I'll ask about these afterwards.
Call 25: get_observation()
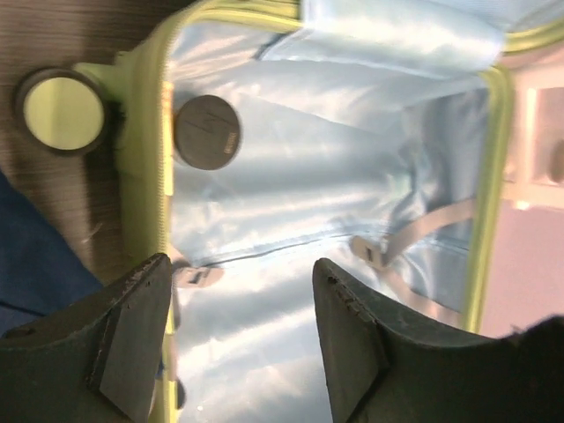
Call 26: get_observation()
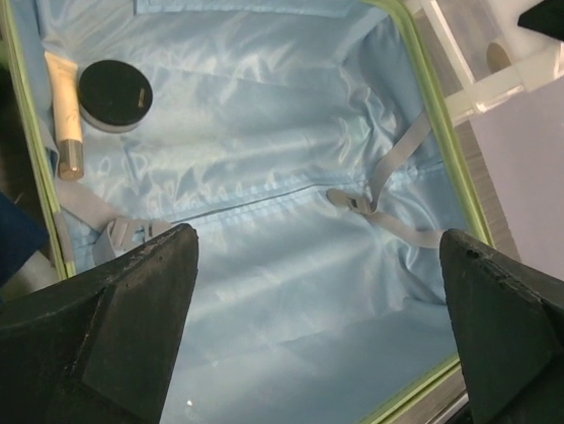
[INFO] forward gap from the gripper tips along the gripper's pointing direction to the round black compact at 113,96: 23 centimetres.
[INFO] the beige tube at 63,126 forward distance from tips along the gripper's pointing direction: 18 centimetres.
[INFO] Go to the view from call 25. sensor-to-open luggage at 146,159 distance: 22 centimetres.
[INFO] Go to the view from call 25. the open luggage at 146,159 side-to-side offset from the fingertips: Left by 6 centimetres.
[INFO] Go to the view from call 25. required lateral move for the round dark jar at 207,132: Left.
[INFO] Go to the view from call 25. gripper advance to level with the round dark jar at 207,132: 17 centimetres.
